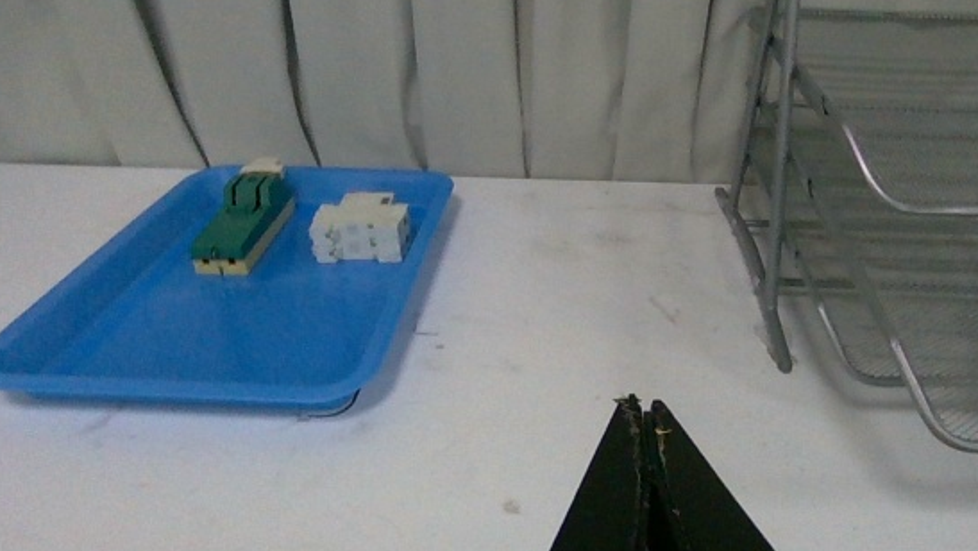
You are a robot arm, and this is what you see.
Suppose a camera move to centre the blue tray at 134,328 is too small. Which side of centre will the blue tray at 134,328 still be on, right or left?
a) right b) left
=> b
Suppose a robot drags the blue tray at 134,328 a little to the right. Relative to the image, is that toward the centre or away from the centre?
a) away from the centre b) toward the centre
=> b
